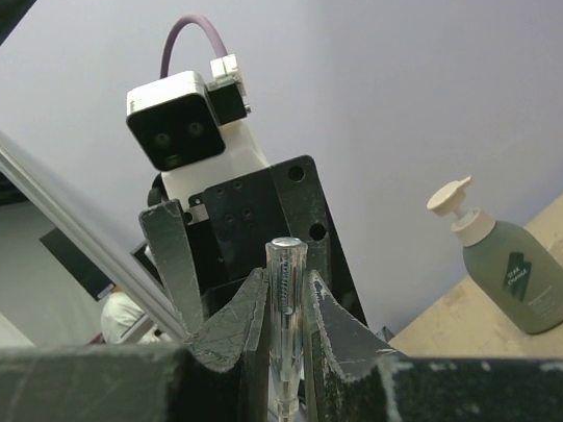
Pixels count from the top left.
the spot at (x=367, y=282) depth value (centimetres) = 79.0
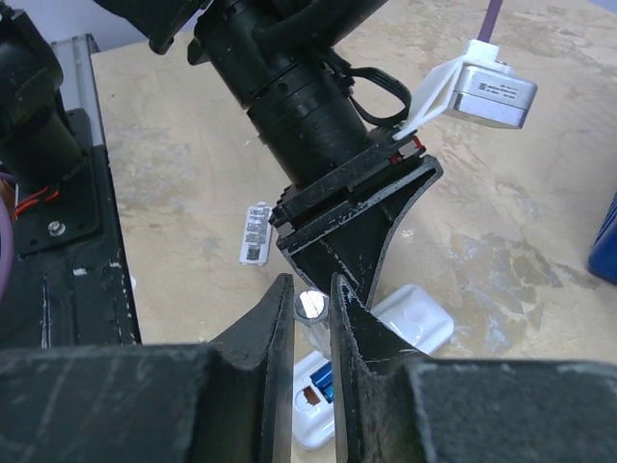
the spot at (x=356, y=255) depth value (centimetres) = 22.6
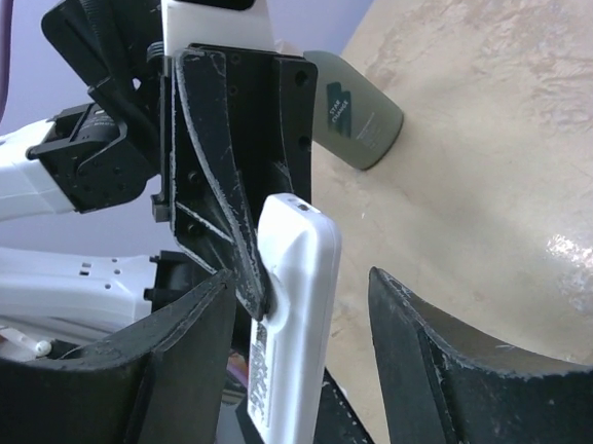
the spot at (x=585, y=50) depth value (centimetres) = 31.3
